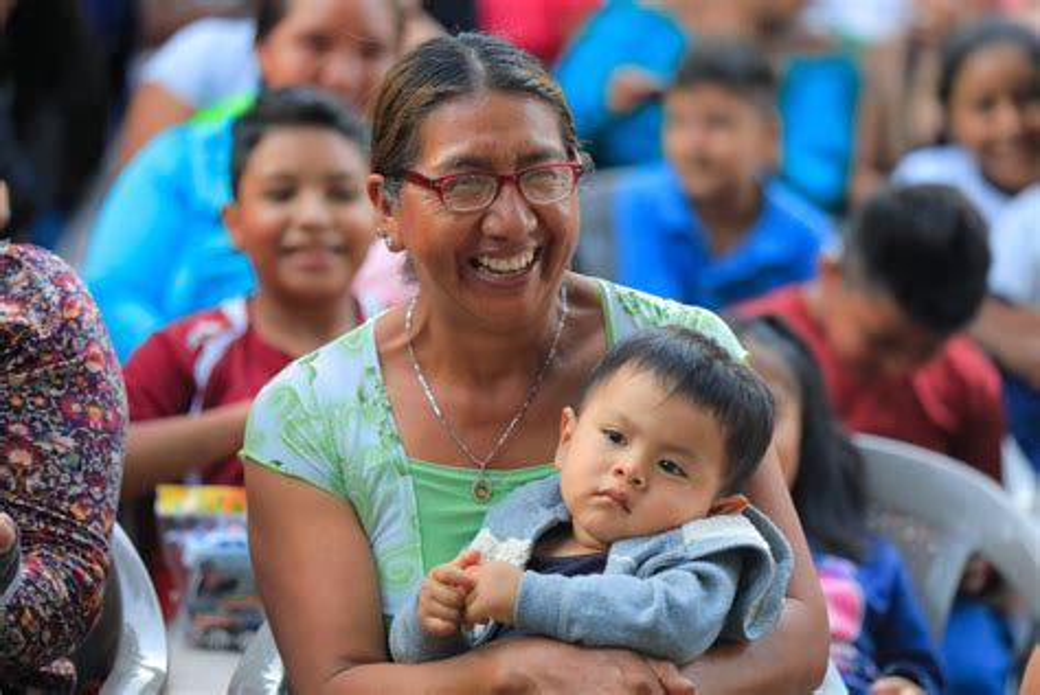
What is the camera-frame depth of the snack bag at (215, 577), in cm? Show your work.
Edges: (197, 484), (222, 650)
Real size parallel to the image plane ≈ 26.1 cm
Size in the image = √((222 − 197)² + (650 − 484)²) = 168 px
Focal length ≈ 3960 px
Distance = focal length × real size ÷ size in the image = 3960 × 26.1 ÷ 168 = 615.2 cm
